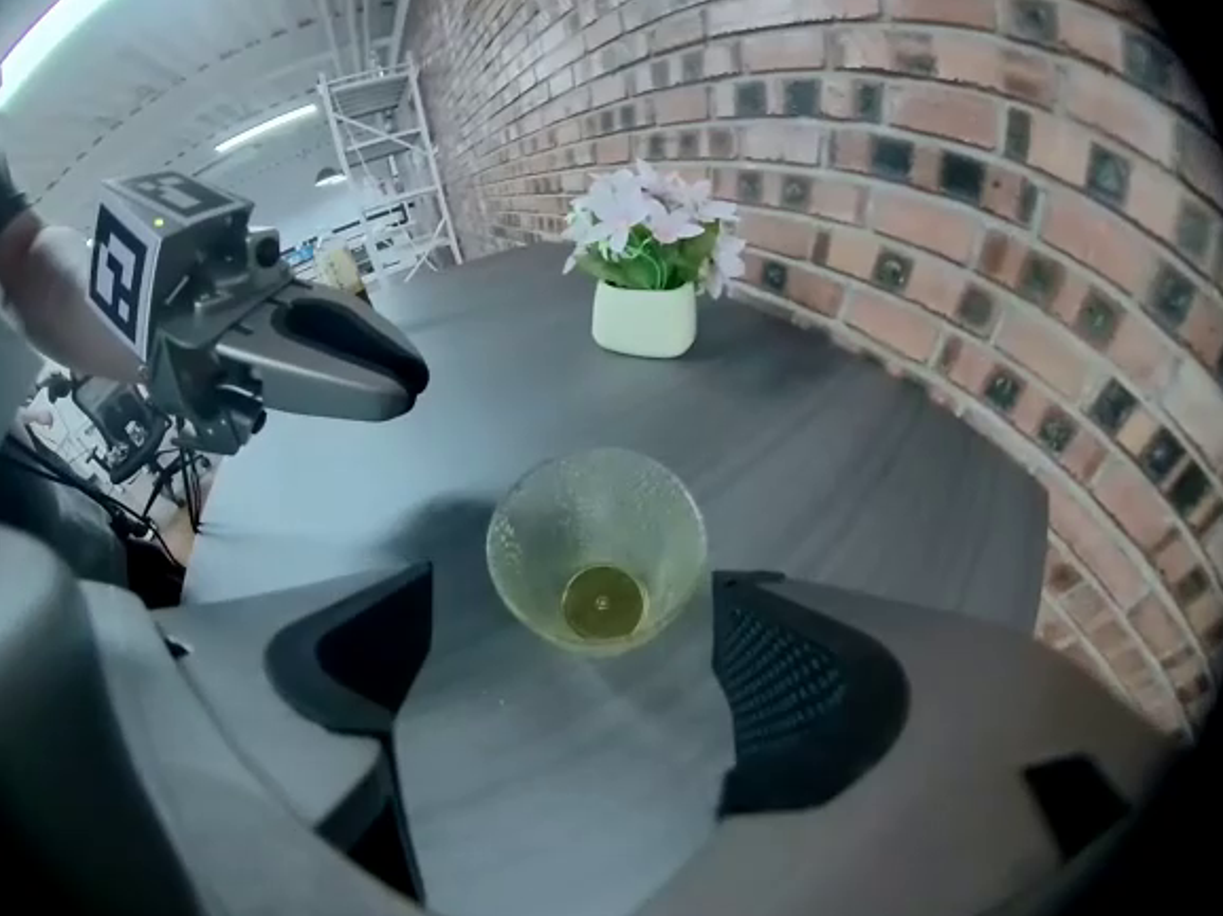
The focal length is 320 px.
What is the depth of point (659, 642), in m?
0.152
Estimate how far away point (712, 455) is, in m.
0.246
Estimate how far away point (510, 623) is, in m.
0.169
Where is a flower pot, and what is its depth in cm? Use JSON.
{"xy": [631, 322], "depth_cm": 34.6}
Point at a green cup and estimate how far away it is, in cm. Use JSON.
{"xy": [559, 529], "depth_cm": 14.7}
